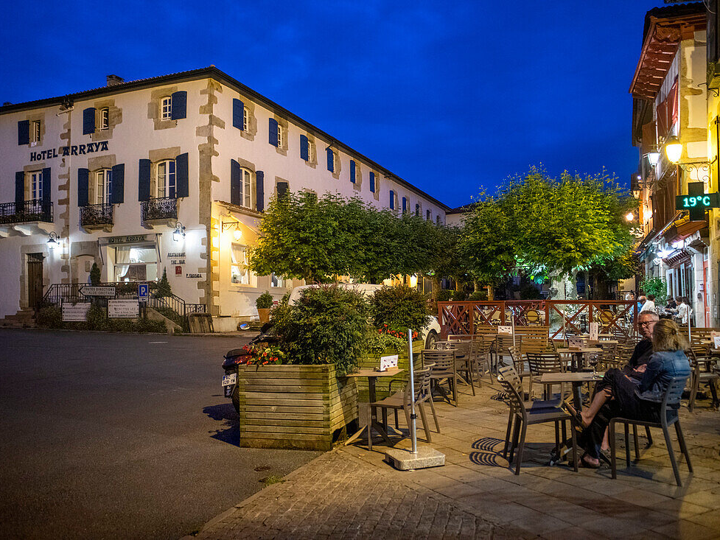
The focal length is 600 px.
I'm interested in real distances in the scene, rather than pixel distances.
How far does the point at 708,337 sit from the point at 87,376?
11.9 metres

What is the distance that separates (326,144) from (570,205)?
1724cm

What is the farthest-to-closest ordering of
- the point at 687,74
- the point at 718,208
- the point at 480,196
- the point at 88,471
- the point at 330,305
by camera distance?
the point at 480,196 → the point at 687,74 → the point at 718,208 → the point at 330,305 → the point at 88,471

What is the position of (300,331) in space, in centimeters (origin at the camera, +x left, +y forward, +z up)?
(66, 669, -68)

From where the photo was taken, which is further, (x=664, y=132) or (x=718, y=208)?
(x=664, y=132)

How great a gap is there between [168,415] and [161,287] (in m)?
18.7

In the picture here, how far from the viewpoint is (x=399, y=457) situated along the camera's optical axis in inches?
225

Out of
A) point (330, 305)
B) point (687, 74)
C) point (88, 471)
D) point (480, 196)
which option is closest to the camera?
point (88, 471)

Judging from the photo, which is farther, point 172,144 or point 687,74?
point 172,144

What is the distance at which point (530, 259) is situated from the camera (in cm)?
2335

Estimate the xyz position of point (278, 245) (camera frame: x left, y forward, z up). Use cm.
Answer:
(333, 2489, 100)

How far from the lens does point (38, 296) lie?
3029 cm

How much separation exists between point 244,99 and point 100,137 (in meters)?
6.96

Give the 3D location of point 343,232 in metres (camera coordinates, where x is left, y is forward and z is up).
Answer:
(0.68, 25.68, 1.60)

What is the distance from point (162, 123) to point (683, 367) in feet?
85.6

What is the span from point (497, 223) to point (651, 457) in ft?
62.6

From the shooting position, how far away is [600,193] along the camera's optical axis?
26870 millimetres

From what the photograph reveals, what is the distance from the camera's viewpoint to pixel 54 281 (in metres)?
29.4

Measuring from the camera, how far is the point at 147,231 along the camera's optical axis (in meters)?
27.0

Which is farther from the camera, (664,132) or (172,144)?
(172,144)

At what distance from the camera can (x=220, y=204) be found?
2622 centimetres

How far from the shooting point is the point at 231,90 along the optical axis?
27.9 metres

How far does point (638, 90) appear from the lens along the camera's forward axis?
78.7ft
